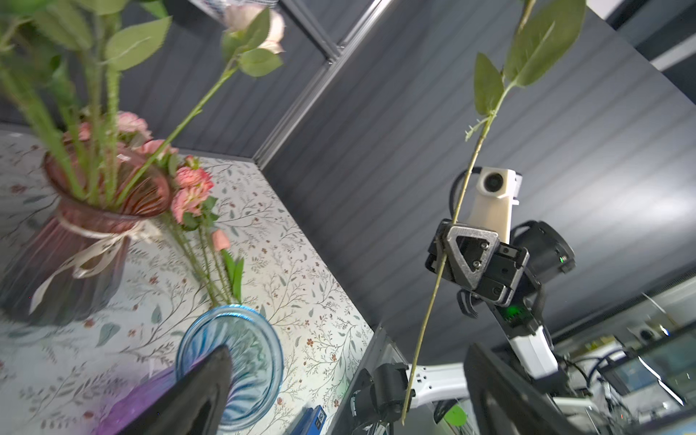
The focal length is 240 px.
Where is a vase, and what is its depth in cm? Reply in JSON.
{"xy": [73, 296], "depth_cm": 27.6}
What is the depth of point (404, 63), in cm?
73.4
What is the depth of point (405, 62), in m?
0.732
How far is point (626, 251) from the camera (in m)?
0.596
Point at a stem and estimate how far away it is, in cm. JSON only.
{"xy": [228, 71], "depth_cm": 31.1}
